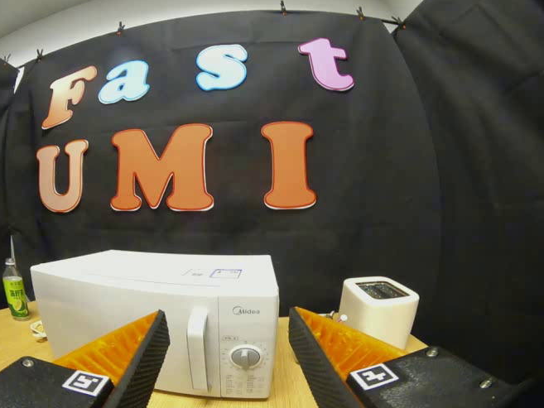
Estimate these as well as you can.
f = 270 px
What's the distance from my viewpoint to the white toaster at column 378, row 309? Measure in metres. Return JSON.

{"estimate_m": 0.405}

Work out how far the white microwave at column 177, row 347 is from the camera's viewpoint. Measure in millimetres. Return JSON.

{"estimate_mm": 291}

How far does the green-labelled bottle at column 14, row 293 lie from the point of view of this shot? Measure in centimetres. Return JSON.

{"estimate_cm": 39.4}

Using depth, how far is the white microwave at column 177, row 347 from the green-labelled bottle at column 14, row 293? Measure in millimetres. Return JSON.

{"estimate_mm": 545}

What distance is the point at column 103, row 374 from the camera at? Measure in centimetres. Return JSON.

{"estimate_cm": 6.7}

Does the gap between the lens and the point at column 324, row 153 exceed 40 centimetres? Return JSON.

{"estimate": true}

